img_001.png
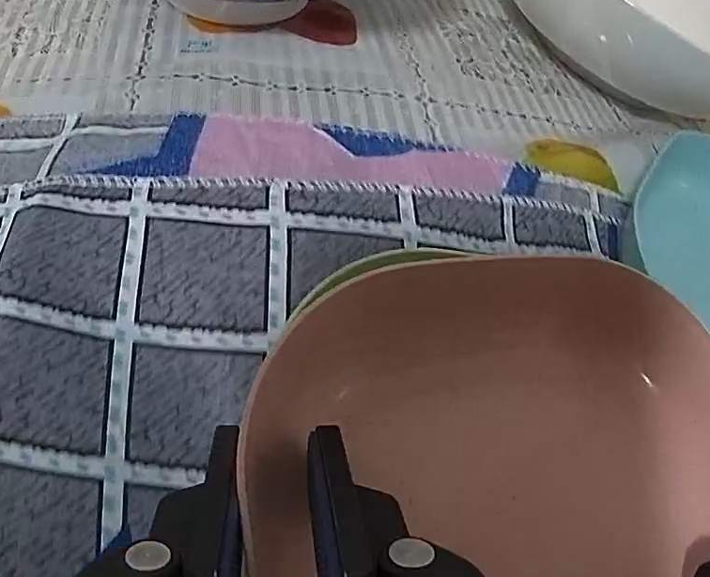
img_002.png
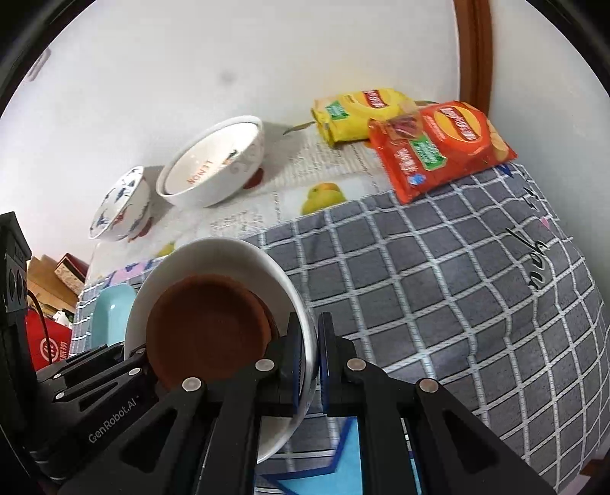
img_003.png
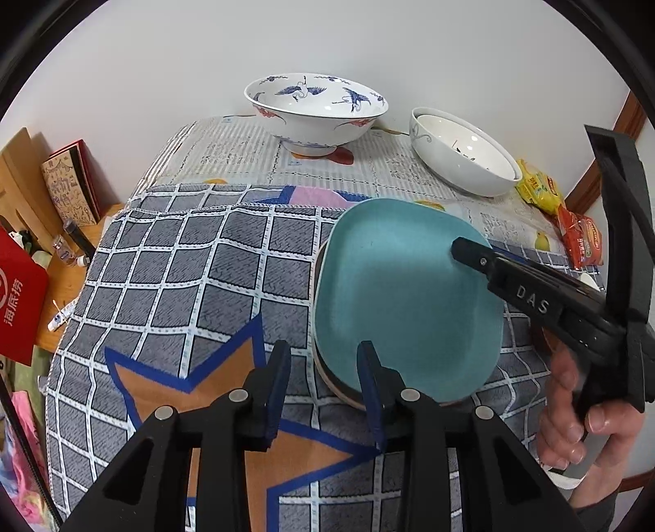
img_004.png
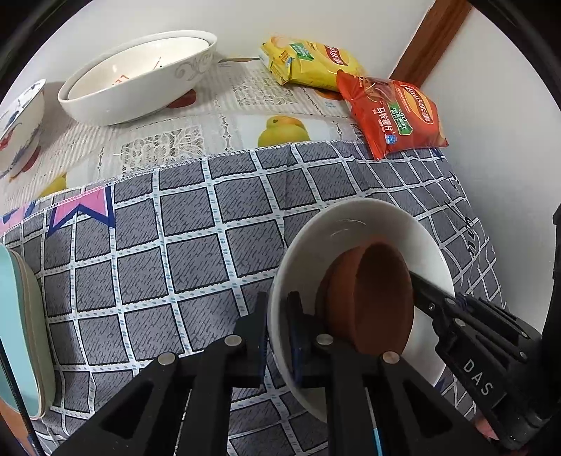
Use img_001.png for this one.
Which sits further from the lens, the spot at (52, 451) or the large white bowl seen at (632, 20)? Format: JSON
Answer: {"result": "large white bowl seen at (632, 20)"}
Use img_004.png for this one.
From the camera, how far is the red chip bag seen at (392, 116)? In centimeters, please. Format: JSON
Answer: {"result_cm": 18}
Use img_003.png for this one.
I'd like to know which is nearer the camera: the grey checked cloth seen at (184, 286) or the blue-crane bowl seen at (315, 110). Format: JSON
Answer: {"result": "grey checked cloth"}
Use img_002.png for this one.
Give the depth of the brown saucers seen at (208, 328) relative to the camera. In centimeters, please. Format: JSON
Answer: {"result_cm": 12}
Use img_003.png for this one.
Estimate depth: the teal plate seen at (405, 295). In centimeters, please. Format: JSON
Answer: {"result_cm": 18}
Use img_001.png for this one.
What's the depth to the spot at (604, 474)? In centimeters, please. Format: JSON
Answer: {"result_cm": 14}
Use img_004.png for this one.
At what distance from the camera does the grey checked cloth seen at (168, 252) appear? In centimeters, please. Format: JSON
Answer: {"result_cm": 13}
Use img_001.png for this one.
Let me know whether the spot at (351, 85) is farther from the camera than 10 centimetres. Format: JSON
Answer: {"result": true}
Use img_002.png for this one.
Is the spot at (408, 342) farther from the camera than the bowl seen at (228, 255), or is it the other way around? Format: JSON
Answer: {"result": "spot at (408, 342)"}
